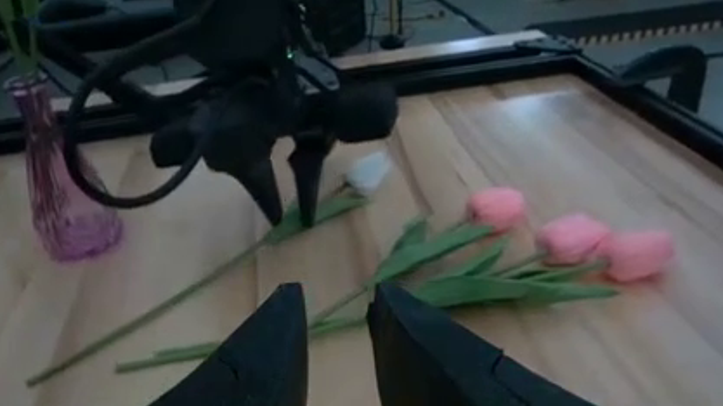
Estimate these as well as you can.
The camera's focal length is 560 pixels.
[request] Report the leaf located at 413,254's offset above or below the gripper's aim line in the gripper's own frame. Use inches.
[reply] The up/down offset of the leaf located at 413,254 from the tool axis, in gripper coordinates, is 4.5 inches down.
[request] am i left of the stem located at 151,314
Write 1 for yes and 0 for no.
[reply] 0
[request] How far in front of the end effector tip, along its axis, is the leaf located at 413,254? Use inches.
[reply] Estimated 10.6 inches.
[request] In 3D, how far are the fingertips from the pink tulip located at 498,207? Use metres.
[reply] That's about 0.344 metres.
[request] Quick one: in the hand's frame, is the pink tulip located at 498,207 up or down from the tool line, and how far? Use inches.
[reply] You'd move 3.5 inches down.
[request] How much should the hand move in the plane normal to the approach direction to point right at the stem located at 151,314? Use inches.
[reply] Aligning the claw with the stem located at 151,314 in the gripper's own frame takes 4.2 inches left and 5.9 inches down.
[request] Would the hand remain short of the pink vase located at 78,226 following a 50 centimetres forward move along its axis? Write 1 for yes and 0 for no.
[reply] 0
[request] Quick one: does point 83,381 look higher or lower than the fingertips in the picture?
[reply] In the picture, point 83,381 appears lower than the fingertips.
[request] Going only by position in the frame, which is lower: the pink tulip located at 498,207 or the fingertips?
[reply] In the frame, the fingertips appear lower than the pink tulip located at 498,207.
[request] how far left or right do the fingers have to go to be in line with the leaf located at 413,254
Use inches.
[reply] I'd say 3.1 inches right.
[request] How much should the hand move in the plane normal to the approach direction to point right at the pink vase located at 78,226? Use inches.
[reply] Move the gripper 7.1 inches left and 4.5 inches down.
